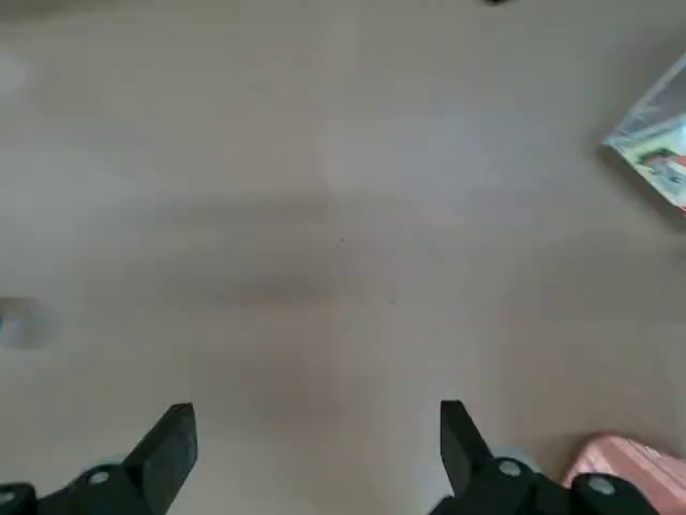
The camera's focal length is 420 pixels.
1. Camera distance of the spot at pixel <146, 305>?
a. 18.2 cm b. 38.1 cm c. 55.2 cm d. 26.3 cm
c
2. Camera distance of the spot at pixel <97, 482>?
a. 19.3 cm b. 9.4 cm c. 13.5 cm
b
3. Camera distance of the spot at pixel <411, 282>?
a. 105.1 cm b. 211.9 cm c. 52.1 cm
c
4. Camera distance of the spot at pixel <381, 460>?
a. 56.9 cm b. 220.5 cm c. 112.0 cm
a
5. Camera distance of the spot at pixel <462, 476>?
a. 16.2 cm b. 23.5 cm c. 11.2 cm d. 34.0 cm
c
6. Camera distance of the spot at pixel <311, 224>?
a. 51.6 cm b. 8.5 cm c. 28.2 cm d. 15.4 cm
a
